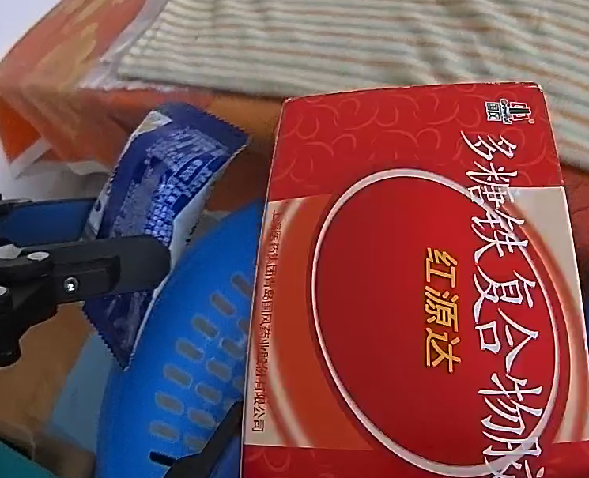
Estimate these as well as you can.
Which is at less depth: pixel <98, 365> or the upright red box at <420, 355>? upright red box at <420, 355>
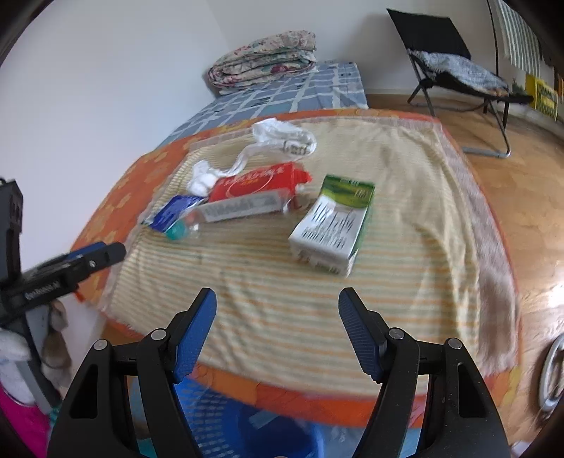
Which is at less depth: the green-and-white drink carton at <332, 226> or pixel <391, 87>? green-and-white drink carton at <332, 226>
